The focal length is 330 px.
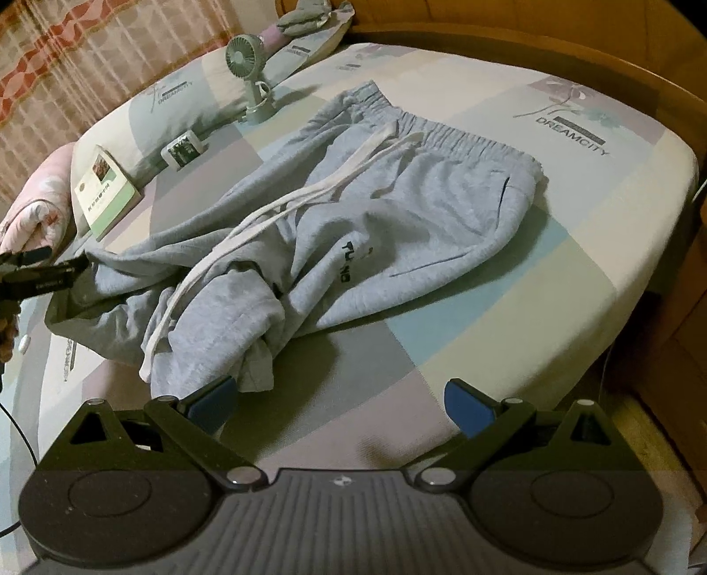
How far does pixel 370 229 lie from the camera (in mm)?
250

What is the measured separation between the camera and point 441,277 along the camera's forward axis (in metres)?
0.226

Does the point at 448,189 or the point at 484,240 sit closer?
the point at 484,240

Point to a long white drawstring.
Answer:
(309, 194)

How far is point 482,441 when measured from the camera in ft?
0.218

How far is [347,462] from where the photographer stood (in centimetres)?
20.2

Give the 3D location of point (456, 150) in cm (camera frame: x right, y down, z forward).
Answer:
(10.9, -15.3, 28.4)

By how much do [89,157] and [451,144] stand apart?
93.2cm

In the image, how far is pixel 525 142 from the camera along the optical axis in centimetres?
29.0

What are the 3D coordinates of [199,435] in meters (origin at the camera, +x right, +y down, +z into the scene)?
(-0.035, 0.031, 0.069)

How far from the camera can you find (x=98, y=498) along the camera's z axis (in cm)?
3.9

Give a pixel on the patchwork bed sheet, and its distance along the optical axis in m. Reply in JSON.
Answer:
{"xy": [508, 336], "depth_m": 0.206}

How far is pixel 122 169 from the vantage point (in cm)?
65.4

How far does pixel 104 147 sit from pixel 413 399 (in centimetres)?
95.5

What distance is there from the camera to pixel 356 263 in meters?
0.271

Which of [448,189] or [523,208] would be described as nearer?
[523,208]

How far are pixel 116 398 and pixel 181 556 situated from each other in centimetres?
38.5

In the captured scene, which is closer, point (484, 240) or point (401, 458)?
point (401, 458)

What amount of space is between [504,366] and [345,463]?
0.406 ft
